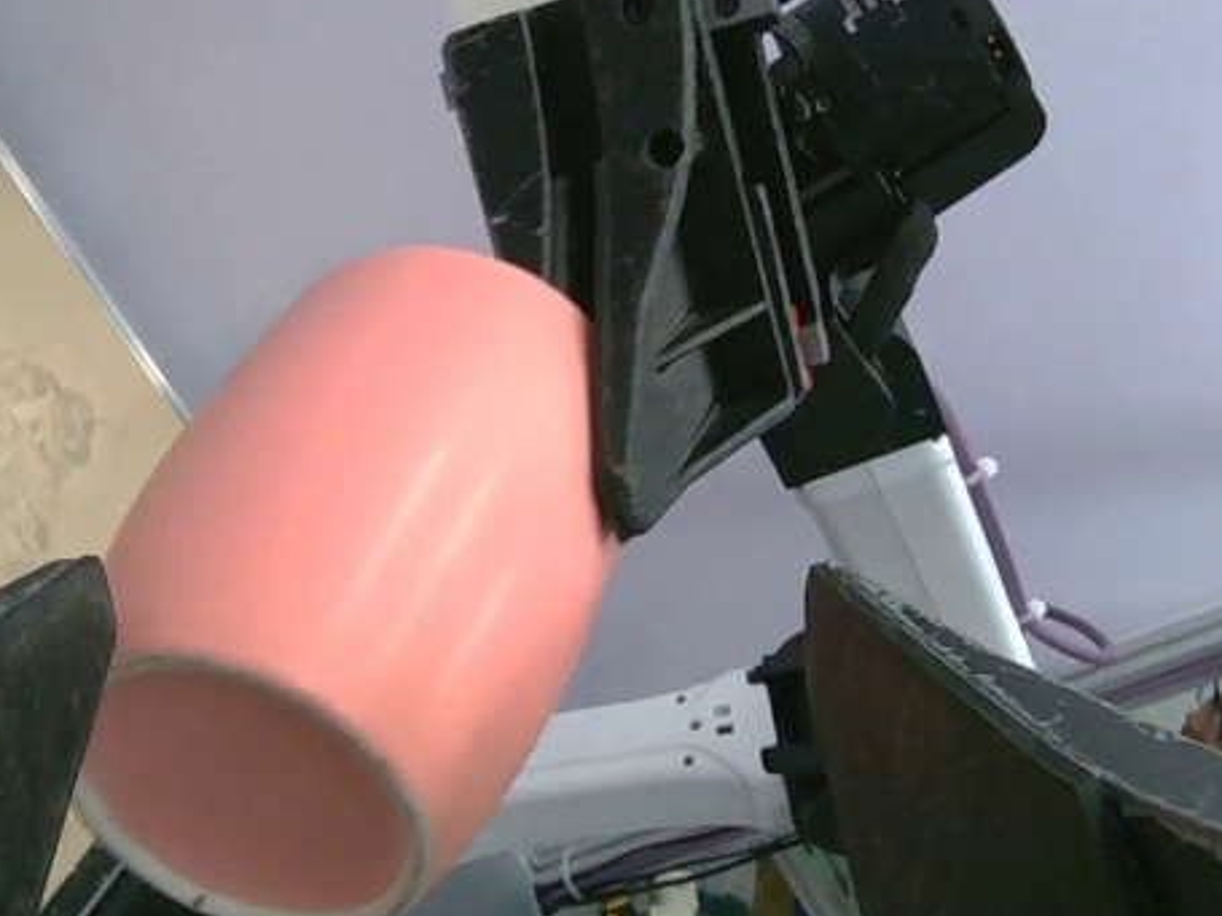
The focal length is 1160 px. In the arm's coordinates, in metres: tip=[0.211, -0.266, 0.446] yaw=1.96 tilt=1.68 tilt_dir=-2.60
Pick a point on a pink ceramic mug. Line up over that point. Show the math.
Pink ceramic mug: pixel (363, 549)
Where the gripper would land: (369, 627)
Gap right in the picture ≈ -0.003 m
Gap up in the picture ≈ 0.011 m
Picture right, in the arm's axes = (cos(yaw), sin(yaw)) = (cos(1.96), sin(1.96)) = (-0.379, 0.925)
Picture up, in the arm's axes = (-sin(yaw), cos(yaw)) = (-0.925, -0.379)
Move = gap right * picture right + gap up * picture up = -0.003 * (-0.379, 0.925) + 0.011 * (-0.925, -0.379) = (-0.009, -0.007) m
New position = tip + move = (0.211, -0.266) + (-0.009, -0.007) = (0.202, -0.273) m
Distance to move = sqrt((-0.009)^2 + (-0.007)^2) = 0.011 m
Lined up before moving (within 0.02 m)? 0.011 < 0.02, so yes
